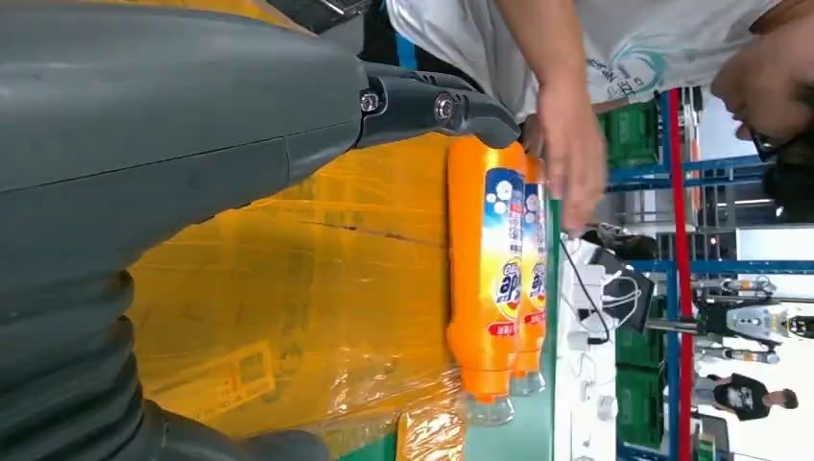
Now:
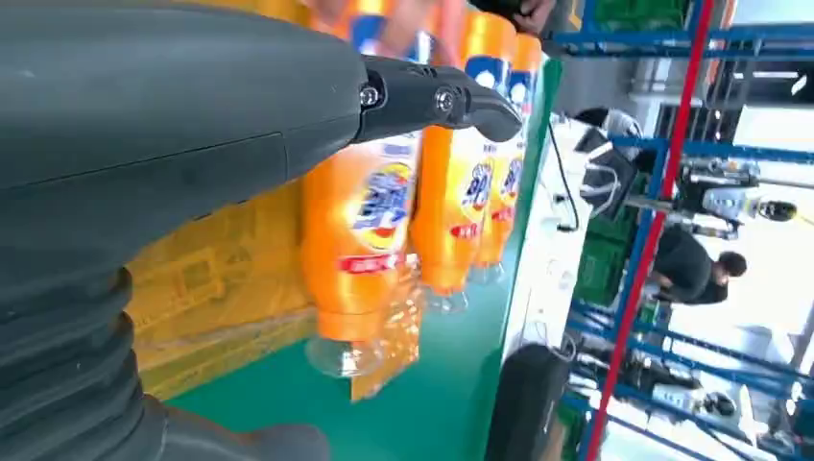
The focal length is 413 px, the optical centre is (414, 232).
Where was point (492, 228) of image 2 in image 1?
[527, 333]
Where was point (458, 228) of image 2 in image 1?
[496, 326]
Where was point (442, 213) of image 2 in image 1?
[478, 311]
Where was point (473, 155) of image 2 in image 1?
[502, 252]
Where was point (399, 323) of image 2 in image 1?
[443, 443]
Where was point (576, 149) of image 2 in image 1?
[590, 263]
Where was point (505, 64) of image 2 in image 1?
[519, 175]
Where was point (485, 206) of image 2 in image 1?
[518, 307]
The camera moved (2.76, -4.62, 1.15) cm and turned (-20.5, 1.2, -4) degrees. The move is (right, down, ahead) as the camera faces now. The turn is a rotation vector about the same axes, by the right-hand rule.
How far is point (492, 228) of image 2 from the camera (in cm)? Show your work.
In image 1: (527, 333)
Lens distortion: small
Corrected for the turn = (527, 333) rotated by (20.5, -1.2, 4) degrees = (513, 190)
Parallax in y = 190 − 228 = -38 px
Pixels from centre = 190 − 232 = -42 px
Depth = (focal length × move down − pixels from centre × move ahead) / parallax = (413 × (-4.62) − (-42) × 1.15) / (-38) = (-1908.06 − (-48.3)) / (-38) = -1859.76 / (-38) = 48.9 cm
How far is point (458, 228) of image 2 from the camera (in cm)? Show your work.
In image 1: (496, 326)
Lens distortion: small
Corrected for the turn = (496, 326) rotated by (20.5, -1.2, 4) degrees = (484, 181)
Parallax in y = 181 − 228 = -47 px
Pixels from centre = 181 − 232 = -51 px
Depth = (focal length × move down − pixels from centre × move ahead) / parallax = (413 × (-4.62) − (-51) × 1.15) / (-47) = (-1908.06 − (-58.65)) / (-47) = -1849.41 / (-47) = 39.3 cm
